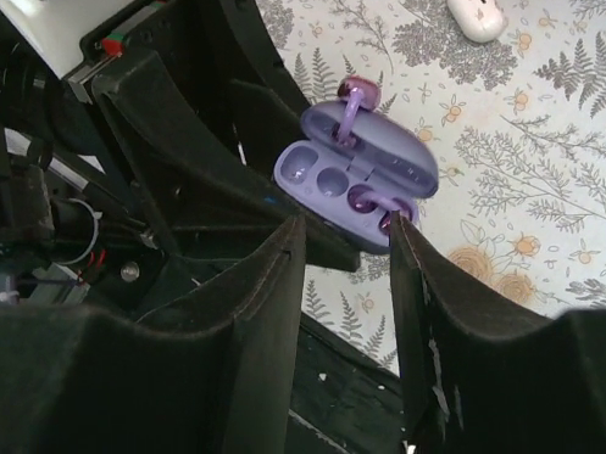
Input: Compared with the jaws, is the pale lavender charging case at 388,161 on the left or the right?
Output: Right.
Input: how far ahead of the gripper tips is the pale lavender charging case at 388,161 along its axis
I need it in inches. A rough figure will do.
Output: 2 in.
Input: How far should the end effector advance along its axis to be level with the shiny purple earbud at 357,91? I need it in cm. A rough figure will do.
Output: 6 cm.
